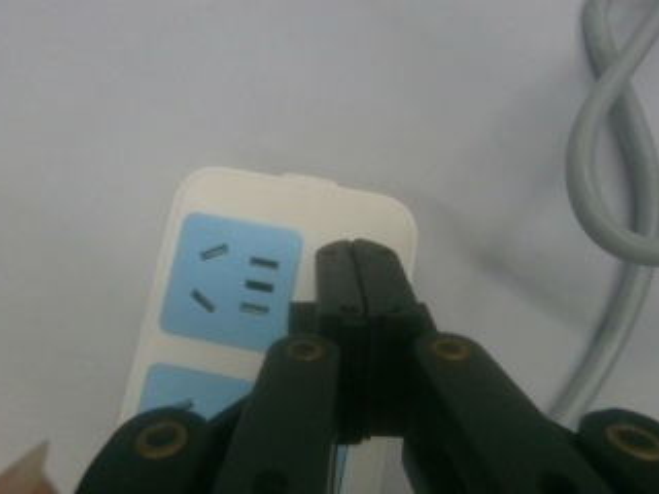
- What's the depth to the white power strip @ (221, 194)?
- around 12.9 centimeters
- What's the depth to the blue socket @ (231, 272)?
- around 12.4 centimeters
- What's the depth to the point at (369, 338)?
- around 7.9 centimeters
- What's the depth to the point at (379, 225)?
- around 12.8 centimeters
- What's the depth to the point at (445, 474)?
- around 6.2 centimeters
